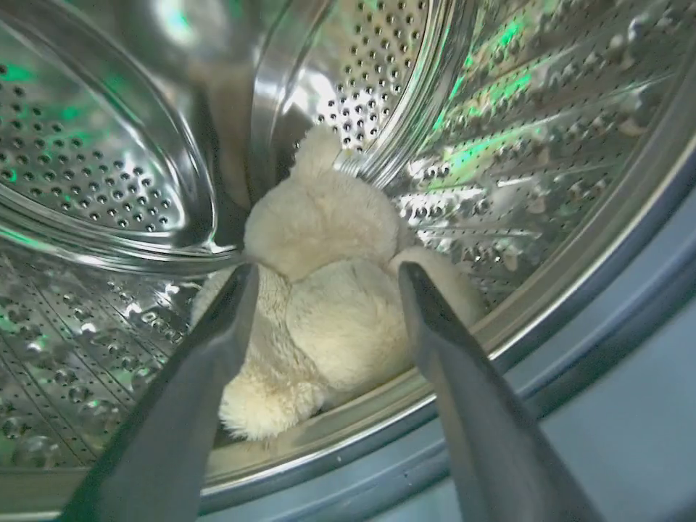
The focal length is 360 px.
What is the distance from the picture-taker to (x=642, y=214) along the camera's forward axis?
15.7 cm

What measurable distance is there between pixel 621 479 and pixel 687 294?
0.251 feet

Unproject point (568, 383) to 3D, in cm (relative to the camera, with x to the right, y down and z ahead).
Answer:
(10.0, 5.5, 16.4)

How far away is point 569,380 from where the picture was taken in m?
0.16

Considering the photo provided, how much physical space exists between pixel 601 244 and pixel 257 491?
20.0 centimetres

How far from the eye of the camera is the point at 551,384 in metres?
0.17

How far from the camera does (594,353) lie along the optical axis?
162 mm

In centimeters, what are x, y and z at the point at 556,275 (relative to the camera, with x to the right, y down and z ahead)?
(10.9, 0.8, 18.9)

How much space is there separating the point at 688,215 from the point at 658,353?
5.7 centimetres

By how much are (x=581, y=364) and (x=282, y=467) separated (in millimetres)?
148

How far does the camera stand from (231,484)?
16.2 centimetres

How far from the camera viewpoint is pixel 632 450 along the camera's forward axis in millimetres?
138

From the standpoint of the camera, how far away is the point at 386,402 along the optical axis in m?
0.19

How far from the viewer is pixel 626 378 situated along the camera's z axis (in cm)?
14.8

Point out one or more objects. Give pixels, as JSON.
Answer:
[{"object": "fluffy light-beige teddy bear", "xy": [339, 325]}]
